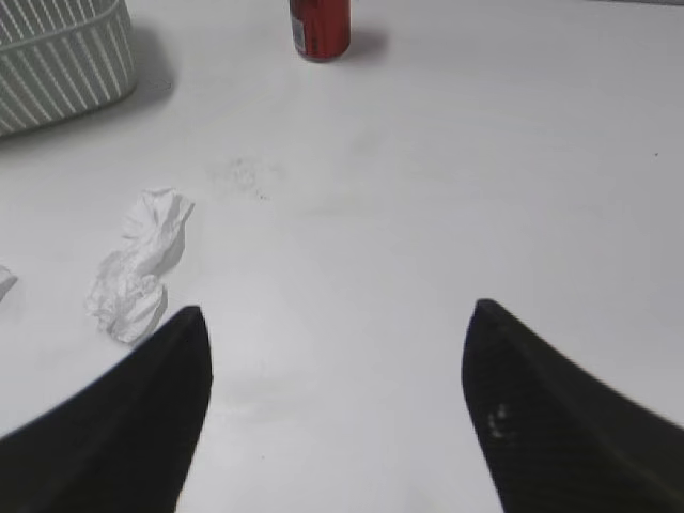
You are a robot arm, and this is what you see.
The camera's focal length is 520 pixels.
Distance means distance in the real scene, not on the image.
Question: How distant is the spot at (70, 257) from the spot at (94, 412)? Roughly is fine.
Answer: distance from the spot at (94, 412) to the spot at (70, 257) is roughly 357 mm

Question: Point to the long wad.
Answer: (135, 268)

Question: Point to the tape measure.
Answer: I don't see the tape measure anywhere in the frame.

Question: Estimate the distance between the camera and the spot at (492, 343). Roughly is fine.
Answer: The camera's distance to the spot at (492, 343) comes out to 103 mm.

